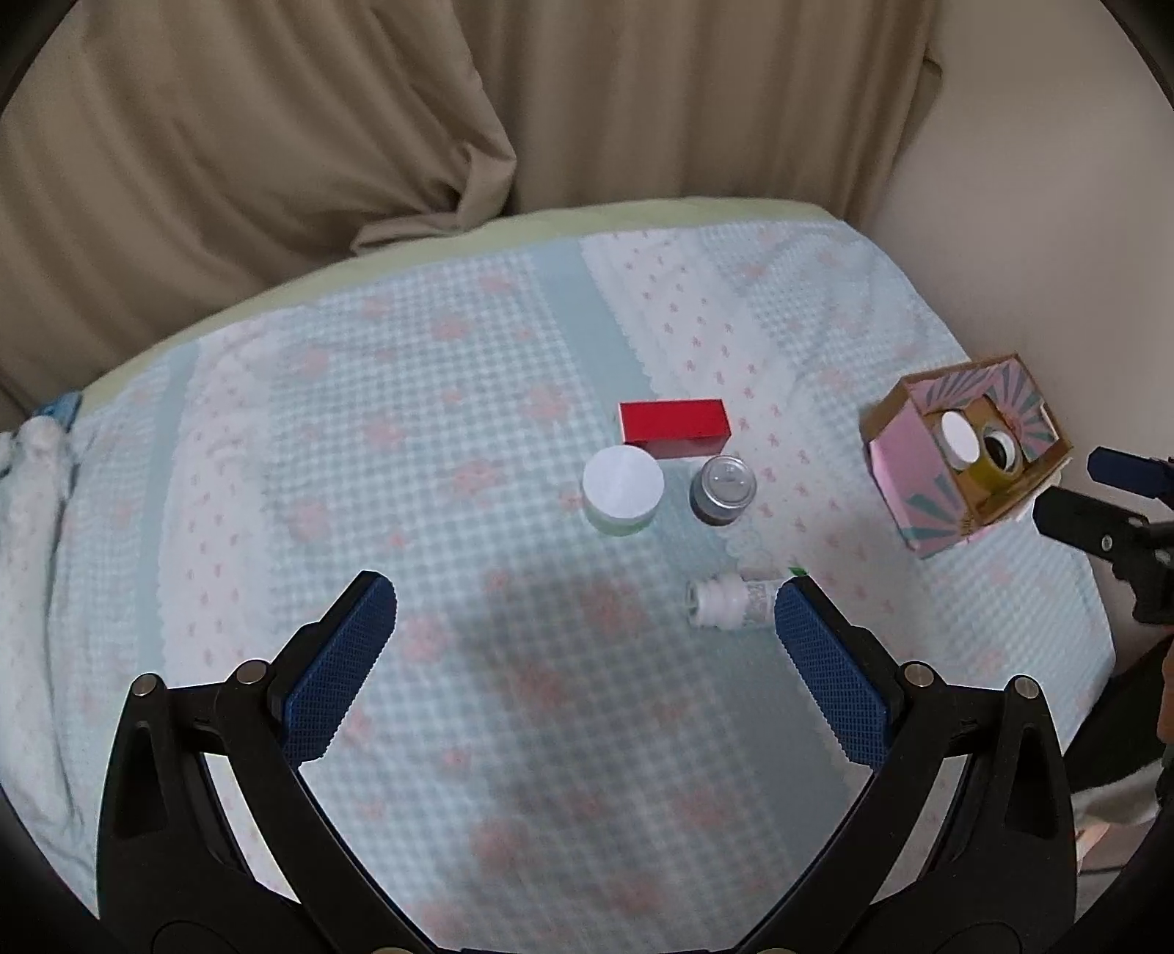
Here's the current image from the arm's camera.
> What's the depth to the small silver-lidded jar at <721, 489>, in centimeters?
38.2 centimeters
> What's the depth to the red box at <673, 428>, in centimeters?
41.0 centimeters
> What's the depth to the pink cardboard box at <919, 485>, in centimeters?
37.1 centimeters
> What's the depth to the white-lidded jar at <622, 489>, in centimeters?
37.5 centimeters
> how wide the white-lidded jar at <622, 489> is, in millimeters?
68 millimeters
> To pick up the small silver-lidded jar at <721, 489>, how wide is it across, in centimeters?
6.5 centimeters
